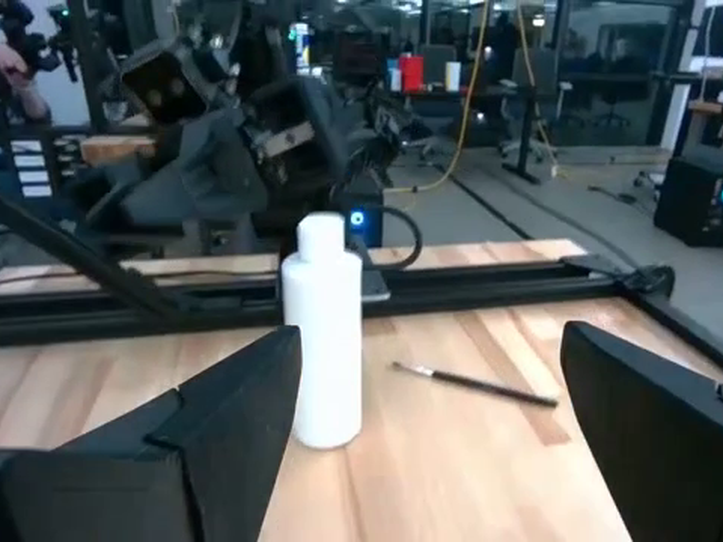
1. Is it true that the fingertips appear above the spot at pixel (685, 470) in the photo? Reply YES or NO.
YES.
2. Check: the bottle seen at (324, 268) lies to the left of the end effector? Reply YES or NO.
YES.
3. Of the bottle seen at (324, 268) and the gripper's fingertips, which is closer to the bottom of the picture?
The gripper's fingertips.
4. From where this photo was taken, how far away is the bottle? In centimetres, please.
29.5 centimeters.
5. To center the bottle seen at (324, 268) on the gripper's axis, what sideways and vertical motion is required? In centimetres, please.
Left by 5.5 centimeters; down by 5.0 centimeters.
